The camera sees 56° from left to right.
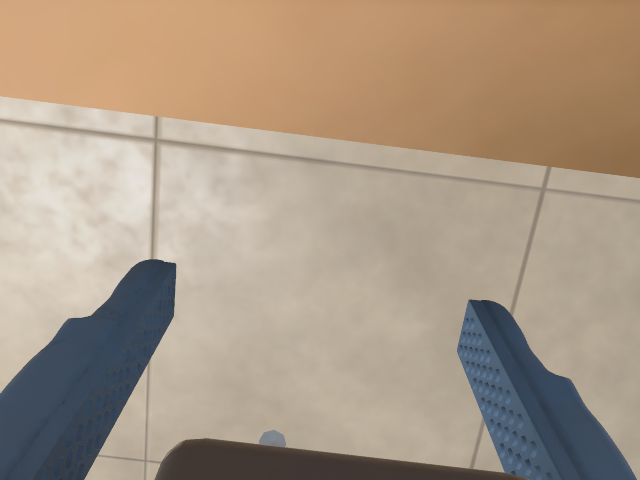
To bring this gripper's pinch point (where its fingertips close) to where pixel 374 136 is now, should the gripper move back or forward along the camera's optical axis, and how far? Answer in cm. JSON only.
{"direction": "back", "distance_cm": 6.5}

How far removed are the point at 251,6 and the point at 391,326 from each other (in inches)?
36.97

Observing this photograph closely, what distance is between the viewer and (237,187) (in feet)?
3.054

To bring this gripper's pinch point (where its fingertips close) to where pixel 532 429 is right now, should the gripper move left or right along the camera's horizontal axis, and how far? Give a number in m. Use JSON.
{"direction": "right", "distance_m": 0.040}

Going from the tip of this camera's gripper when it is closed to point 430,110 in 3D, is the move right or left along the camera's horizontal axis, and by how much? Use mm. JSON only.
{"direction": "right", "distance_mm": 19}

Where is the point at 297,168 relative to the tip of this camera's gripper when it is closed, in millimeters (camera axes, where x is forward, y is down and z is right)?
(752, -129, -35)

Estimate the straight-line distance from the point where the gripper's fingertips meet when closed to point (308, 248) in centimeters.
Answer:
79.5

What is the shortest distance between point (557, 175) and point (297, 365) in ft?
1.728

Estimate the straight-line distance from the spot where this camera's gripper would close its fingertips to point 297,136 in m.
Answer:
0.757

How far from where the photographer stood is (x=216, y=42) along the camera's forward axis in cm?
9.8

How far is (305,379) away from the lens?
1.044m

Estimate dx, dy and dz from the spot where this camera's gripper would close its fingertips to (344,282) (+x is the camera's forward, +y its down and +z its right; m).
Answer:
(0.814, 0.051, 0.040)

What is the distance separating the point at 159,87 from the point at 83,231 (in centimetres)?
93.0

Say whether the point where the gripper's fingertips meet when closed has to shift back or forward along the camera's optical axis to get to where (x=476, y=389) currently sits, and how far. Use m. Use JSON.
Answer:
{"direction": "back", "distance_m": 0.019}

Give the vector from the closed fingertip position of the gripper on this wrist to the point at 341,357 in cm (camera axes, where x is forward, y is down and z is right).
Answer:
(86.1, 18.4, 3.7)

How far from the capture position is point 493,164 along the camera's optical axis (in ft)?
2.991

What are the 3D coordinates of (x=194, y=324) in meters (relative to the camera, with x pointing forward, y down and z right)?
(1.012, 0.143, -0.213)

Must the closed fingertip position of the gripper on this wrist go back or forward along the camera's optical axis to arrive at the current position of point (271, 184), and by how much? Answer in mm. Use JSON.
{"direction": "forward", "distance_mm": 761}

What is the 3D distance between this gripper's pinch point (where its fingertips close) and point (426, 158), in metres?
0.774

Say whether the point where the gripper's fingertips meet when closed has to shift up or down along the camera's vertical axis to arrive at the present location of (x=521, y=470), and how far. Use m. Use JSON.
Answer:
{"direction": "down", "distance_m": 0.026}
